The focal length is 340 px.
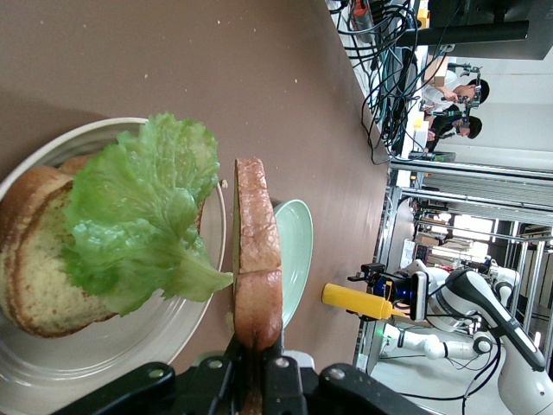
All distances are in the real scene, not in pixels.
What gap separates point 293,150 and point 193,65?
237 mm

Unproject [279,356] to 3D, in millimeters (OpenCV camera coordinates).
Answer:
(0, 53, 122)

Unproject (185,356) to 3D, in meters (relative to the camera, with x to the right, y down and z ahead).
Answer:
(-0.097, 0.150, 0.343)

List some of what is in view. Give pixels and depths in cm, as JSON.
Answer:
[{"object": "top bread slice", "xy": [257, 259], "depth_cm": 13.2}, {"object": "lettuce", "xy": [143, 212], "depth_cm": 17.5}]

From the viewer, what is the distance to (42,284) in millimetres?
166

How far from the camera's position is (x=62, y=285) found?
0.581 feet

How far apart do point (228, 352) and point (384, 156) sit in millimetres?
1190

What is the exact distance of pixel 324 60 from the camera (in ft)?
1.798

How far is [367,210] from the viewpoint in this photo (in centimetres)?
111.7

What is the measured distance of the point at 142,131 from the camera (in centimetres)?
16.7

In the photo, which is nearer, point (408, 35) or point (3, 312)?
point (3, 312)

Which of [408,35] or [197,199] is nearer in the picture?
[197,199]

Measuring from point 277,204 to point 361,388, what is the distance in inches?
15.23

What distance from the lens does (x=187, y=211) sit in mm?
200

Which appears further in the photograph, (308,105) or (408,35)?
(408,35)

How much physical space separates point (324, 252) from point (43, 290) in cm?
61.3

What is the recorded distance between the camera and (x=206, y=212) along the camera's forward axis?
0.311m

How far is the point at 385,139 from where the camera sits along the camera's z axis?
1.183 m
